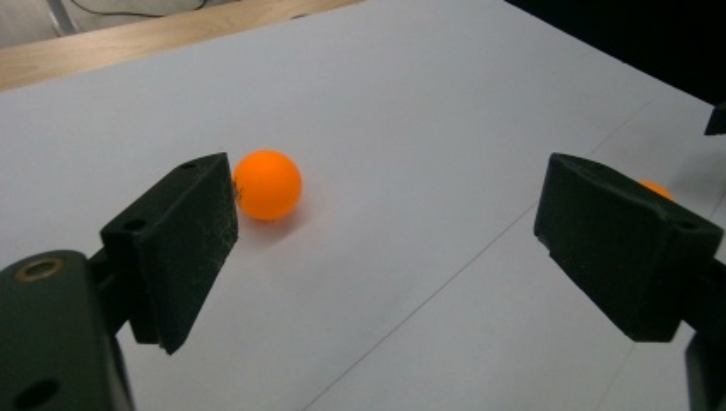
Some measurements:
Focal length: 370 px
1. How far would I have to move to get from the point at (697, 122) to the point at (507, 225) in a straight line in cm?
Approximately 29 cm
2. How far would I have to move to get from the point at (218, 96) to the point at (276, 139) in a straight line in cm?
Approximately 7 cm
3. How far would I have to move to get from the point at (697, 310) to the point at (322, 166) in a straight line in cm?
Approximately 21 cm
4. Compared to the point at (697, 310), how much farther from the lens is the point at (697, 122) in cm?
Approximately 31 cm
